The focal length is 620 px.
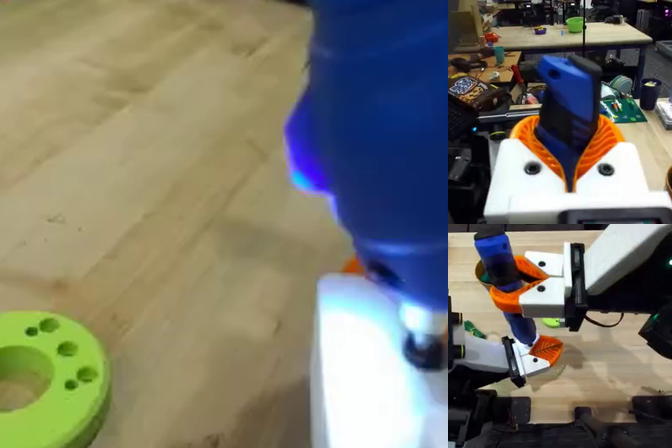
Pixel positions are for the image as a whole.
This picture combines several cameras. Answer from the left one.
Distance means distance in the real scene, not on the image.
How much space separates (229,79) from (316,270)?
28.1cm

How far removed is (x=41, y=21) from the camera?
2.228 feet

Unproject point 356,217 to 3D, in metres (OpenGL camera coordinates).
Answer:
(0.027, 0.001, -0.123)

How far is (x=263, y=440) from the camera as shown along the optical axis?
0.316 metres

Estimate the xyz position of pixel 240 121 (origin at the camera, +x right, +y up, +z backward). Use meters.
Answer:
(0.016, 0.093, -0.559)

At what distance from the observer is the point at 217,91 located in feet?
1.964

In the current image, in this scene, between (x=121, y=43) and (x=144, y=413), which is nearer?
(x=144, y=413)

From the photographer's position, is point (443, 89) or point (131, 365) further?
point (131, 365)

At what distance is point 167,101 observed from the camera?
57.3 cm

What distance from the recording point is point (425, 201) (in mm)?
112

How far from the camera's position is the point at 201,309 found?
0.379 metres

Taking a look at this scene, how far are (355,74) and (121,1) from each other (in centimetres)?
70.6

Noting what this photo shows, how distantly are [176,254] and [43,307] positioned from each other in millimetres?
88

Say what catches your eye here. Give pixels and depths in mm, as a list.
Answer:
- lime-green disc (4, 394): 323 mm

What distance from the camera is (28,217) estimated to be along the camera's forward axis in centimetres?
43.0

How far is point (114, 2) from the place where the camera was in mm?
749

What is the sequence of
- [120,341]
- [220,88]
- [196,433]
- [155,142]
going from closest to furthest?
[196,433], [120,341], [155,142], [220,88]

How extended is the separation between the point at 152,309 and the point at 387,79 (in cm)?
29.3
